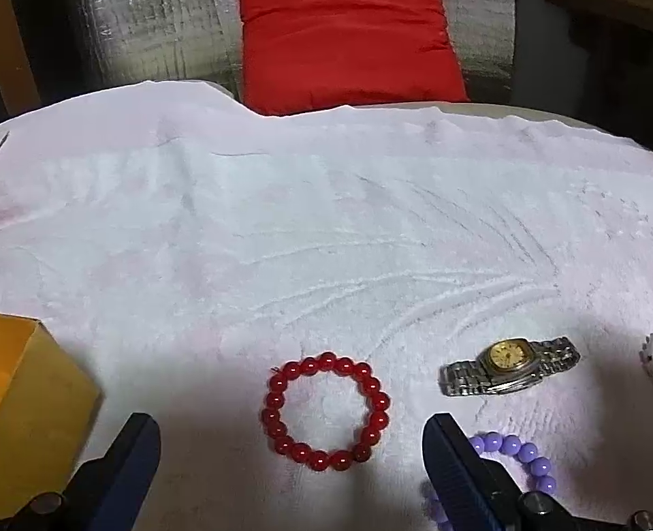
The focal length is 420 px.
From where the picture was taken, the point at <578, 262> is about 26.6 centimetres away.
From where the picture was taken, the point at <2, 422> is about 12.4 centimetres away.
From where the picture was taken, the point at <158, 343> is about 23.4 centimetres away.
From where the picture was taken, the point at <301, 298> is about 25.0 centimetres away.
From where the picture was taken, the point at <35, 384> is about 14.8 centimetres away.
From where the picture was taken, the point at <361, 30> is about 67.6 centimetres away.
